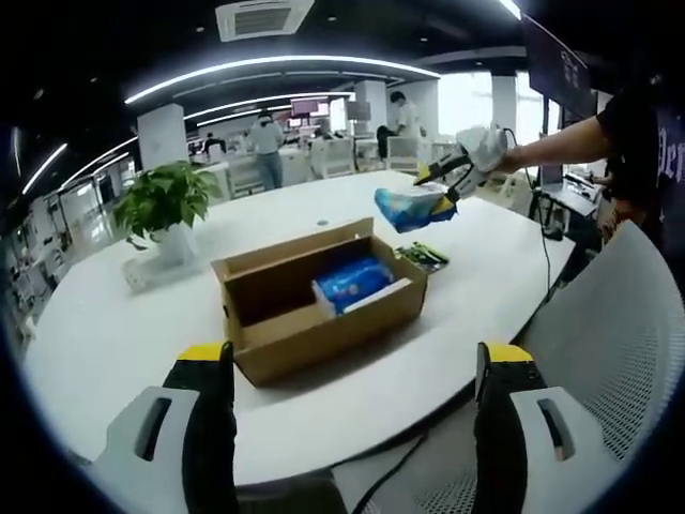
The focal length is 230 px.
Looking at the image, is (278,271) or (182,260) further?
(182,260)

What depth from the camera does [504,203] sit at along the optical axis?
202.5 cm

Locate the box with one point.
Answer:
(321, 306)

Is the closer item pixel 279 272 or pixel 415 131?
pixel 279 272

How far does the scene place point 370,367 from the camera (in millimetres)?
291

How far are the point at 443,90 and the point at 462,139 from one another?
6597 millimetres

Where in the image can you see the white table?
[128, 332]

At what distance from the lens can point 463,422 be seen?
208 mm

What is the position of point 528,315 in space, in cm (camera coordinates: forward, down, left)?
(32.7, 12.5, -34.0)

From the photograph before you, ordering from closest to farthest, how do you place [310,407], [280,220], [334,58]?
[310,407], [280,220], [334,58]

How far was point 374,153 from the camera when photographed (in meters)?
4.337

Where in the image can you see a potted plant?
(163, 210)

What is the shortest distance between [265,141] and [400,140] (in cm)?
184.2

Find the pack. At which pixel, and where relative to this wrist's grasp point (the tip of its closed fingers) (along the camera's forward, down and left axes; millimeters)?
(413,206), offset (246, -126, -108)

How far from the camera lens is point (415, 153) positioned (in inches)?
118.51

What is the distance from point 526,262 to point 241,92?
707.7 centimetres

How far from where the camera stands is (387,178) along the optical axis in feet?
3.948

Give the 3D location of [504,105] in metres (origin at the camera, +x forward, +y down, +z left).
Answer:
(3.573, -3.380, -3.571)

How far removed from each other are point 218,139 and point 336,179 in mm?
5426

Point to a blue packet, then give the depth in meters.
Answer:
(351, 282), 0.360 meters

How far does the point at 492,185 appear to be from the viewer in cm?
378.9

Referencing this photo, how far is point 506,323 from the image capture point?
1.059ft
